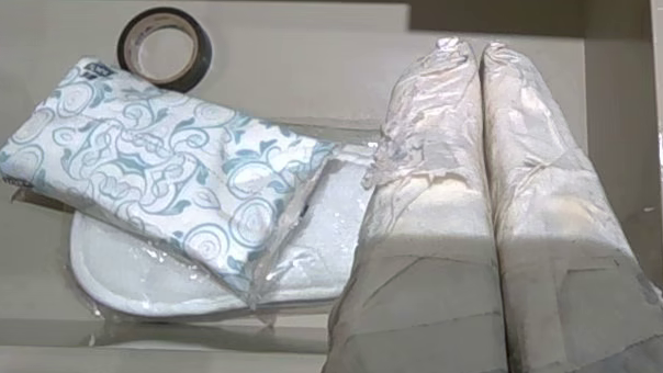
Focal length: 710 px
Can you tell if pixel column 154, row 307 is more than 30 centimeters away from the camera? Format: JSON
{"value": true}
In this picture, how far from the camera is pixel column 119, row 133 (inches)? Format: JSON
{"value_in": 17.8}
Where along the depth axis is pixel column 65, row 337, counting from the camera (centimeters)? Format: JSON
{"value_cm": 50.9}
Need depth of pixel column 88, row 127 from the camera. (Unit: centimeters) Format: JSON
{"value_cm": 45.8}
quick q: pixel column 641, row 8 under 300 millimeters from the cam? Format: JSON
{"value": false}
